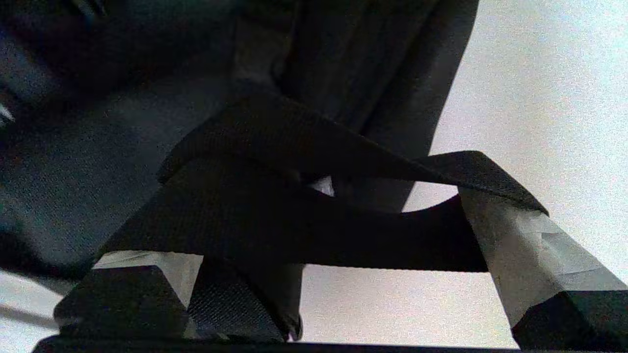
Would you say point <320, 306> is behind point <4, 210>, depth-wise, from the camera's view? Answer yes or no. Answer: yes
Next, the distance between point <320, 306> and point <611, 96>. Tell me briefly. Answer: Straight line: 30.2 cm.
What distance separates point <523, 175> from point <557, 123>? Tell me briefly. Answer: Roughly 5.5 cm in a straight line.
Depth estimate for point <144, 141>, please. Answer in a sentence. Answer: The camera is 17.2 cm from point <144, 141>.
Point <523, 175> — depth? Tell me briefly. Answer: Close to 25.9 cm.
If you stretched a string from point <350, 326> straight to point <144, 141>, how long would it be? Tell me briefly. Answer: Just about 19.2 cm.
